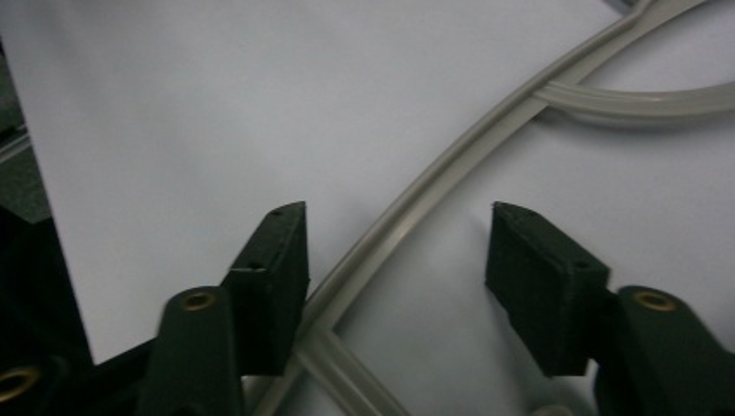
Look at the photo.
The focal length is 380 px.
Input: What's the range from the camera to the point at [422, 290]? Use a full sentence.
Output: The point at [422, 290] appears at a camera distance of 9.5cm.
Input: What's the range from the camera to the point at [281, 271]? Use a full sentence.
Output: The point at [281, 271] appears at a camera distance of 7.1cm.
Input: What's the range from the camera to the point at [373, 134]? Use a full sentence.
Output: The point at [373, 134] appears at a camera distance of 13.2cm.
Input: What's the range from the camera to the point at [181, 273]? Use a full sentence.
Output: The point at [181, 273] appears at a camera distance of 10.7cm.
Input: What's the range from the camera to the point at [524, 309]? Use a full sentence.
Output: The point at [524, 309] appears at a camera distance of 7.6cm.
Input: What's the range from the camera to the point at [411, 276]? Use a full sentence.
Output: The point at [411, 276] appears at a camera distance of 9.7cm.
